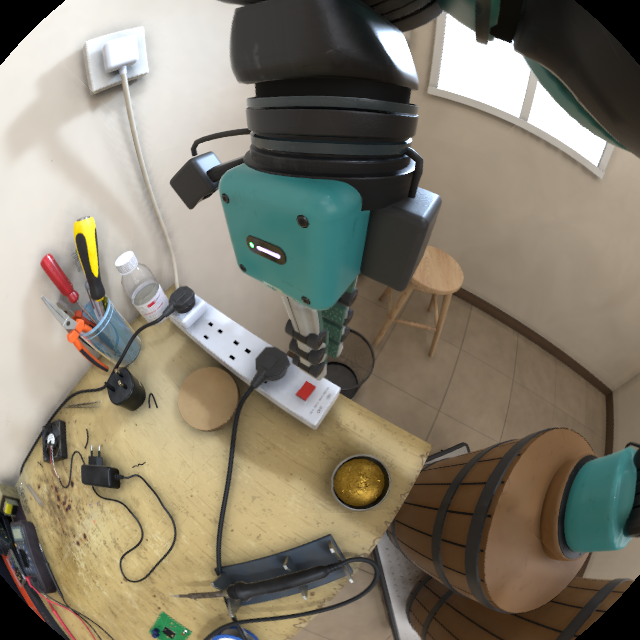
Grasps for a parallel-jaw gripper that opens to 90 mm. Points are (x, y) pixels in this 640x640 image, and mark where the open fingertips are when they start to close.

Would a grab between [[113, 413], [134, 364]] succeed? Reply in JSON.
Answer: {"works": true}

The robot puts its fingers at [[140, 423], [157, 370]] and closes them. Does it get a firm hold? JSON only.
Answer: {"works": false, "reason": "misses"}

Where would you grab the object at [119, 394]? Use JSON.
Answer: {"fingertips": [[112, 411], [135, 366]]}

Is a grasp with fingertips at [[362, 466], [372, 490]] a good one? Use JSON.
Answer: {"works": false, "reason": "too_narrow"}

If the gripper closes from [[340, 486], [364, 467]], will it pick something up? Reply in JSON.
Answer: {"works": false, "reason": "too_narrow"}

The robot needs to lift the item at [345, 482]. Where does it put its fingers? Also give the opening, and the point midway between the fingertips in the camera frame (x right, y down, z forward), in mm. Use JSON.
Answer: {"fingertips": [[350, 516], [363, 447]], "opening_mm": 85, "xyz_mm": [42, 184, 236]}

